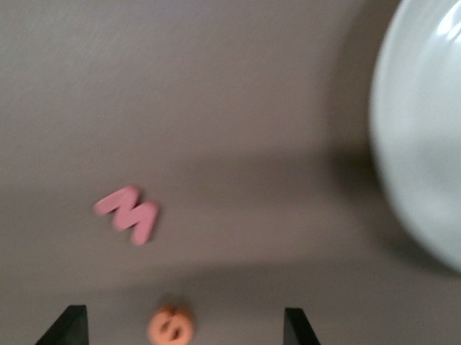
Quick check: fingertips to the beige plate at pixel (452, 143), along the approach axis, how far?
The remaining forward travel before the fingers are even with the beige plate at pixel (452, 143) is 4.4 cm.
Do we move right or left to line up with the beige plate at pixel (452, 143)?
Relative to the end effector, the beige plate at pixel (452, 143) falls on the right.
which way in the cam pic up or down so the jaws face the beige plate at pixel (452, 143)
To point right at the beige plate at pixel (452, 143), the image-frame shift for the gripper is up.
